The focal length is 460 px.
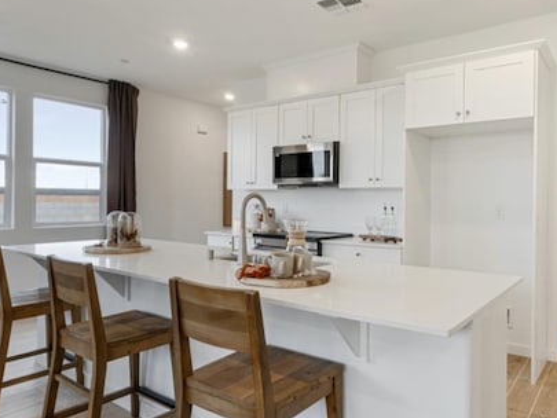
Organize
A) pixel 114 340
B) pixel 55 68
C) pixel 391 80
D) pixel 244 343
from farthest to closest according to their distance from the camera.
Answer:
pixel 55 68
pixel 391 80
pixel 114 340
pixel 244 343

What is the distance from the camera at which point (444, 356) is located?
5.04 ft

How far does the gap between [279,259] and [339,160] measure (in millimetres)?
2629

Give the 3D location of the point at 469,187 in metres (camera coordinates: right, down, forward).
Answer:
(1.62, -0.18, 3.82)

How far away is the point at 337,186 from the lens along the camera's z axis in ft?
14.3

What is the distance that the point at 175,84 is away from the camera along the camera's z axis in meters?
5.63

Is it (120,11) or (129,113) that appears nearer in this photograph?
(120,11)

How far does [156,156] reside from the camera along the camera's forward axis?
602 cm

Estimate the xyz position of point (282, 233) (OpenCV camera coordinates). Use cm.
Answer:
(4, 24, 457)

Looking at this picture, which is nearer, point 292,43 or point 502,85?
point 502,85

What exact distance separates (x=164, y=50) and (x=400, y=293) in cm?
363

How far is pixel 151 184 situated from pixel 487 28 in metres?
4.24

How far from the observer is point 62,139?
202 inches

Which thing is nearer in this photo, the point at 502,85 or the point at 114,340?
the point at 114,340

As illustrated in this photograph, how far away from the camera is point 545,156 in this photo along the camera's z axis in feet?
10.8

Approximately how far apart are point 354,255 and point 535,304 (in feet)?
4.61

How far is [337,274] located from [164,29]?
9.34ft

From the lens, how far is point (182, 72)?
5.10 m

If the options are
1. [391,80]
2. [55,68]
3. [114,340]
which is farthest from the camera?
[55,68]

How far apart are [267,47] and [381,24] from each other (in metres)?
1.11

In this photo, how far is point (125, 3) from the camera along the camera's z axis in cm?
337

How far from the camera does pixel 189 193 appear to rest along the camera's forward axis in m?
6.46

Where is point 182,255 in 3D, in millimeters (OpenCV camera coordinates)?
(-571, 273, 2720)
